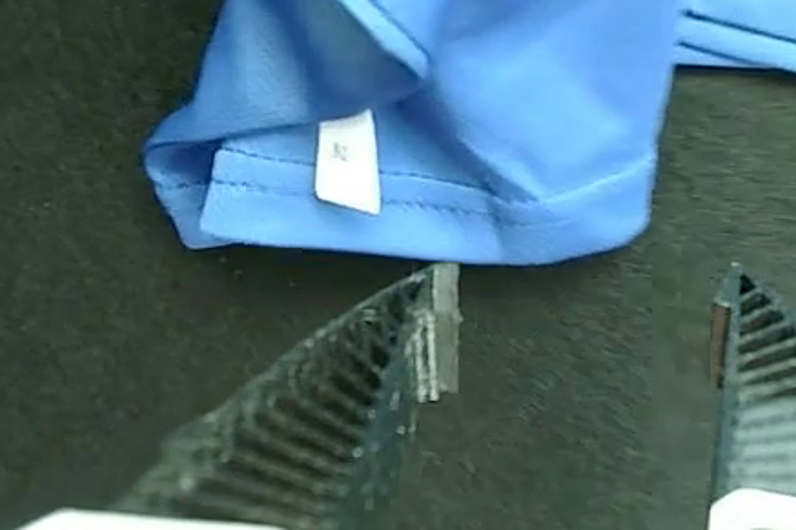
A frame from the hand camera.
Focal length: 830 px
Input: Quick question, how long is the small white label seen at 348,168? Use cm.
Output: About 1.6 cm.
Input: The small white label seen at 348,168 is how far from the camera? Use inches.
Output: About 5.8 in.
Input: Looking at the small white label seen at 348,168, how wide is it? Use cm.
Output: About 1.1 cm.
